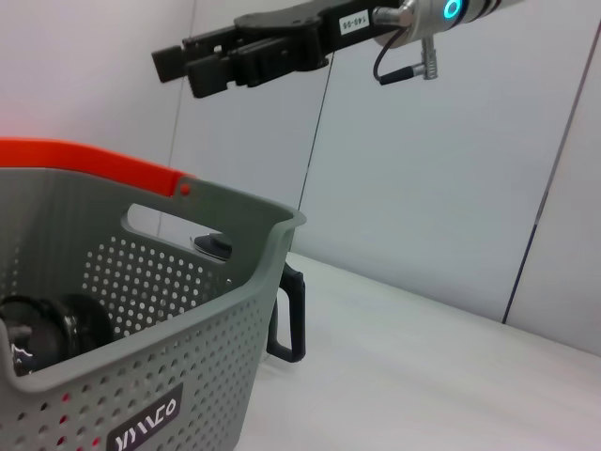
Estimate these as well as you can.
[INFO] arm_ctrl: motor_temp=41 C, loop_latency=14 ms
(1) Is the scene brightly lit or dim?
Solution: Brightly lit
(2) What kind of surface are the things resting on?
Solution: A plain white surface
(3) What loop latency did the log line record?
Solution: The log line recorded a loop latency of 14 ms.
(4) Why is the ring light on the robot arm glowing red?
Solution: The ring light on the arm is actually glowing blue, not red.
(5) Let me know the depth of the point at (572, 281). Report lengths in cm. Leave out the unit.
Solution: 85.1
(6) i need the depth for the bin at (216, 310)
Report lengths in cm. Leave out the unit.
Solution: 30.7
